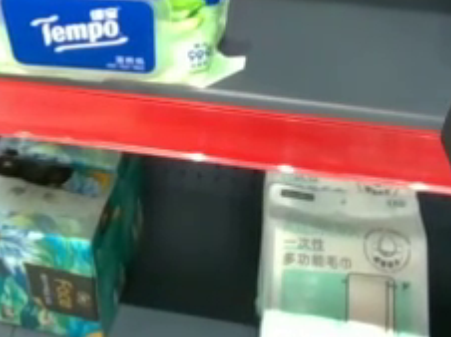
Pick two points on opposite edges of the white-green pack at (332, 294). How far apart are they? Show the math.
Physical span ≈ 17.3 cm
Edges: (258, 289), (425, 301)
Span in pixels = √((425 − 258)² + (301 − 289)²) = 167 px
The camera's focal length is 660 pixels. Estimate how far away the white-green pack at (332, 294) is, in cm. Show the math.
Depth = focal length × physical span / span in pixels = 660 × 17.3 / 167 = 68.4 cm
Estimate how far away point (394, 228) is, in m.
0.734
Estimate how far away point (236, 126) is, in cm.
42.3
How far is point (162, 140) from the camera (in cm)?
43.3
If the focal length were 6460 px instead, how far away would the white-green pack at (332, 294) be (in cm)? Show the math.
Depth = focal length × physical span / span in pixels = 6460 × 17.3 / 167 = 669.2 cm
